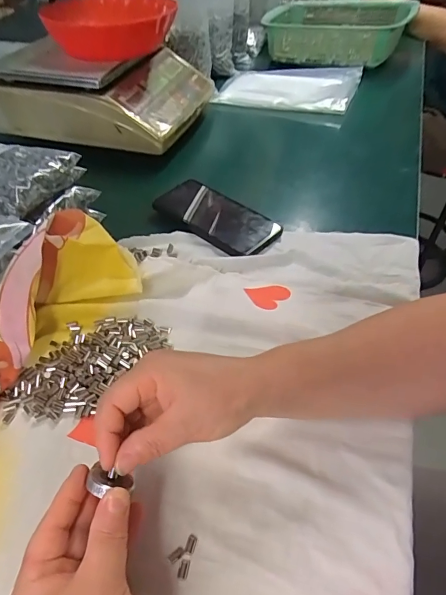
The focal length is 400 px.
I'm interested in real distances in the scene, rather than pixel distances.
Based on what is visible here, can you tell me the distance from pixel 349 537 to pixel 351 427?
89mm

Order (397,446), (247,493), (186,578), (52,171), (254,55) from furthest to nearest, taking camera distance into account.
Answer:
(254,55), (52,171), (397,446), (247,493), (186,578)

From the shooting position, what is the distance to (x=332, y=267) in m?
0.48

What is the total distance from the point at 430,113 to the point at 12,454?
140.0 centimetres

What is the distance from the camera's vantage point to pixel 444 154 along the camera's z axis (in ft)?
4.38

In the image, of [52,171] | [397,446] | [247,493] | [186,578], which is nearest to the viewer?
[186,578]

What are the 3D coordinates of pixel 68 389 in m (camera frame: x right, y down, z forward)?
(-0.136, 0.082, 0.328)

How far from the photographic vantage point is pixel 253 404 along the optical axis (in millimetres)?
244

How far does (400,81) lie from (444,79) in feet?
1.04

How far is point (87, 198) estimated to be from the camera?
0.50m

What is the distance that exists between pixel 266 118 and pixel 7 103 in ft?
1.49

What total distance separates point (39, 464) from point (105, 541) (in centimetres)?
12.2

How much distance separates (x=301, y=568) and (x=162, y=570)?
0.298 feet

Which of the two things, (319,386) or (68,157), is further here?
(68,157)

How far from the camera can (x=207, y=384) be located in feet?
0.79

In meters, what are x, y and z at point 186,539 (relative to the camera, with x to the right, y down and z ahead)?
(-0.025, 0.165, 0.248)

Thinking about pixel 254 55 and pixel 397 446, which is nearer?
pixel 397 446

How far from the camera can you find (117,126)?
0.63m

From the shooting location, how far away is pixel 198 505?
0.870 ft

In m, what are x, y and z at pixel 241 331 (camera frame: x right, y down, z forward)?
(0.015, 0.037, 0.390)

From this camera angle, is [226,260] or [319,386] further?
[226,260]

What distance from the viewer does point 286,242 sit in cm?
50.8

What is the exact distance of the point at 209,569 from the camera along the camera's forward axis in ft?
0.78
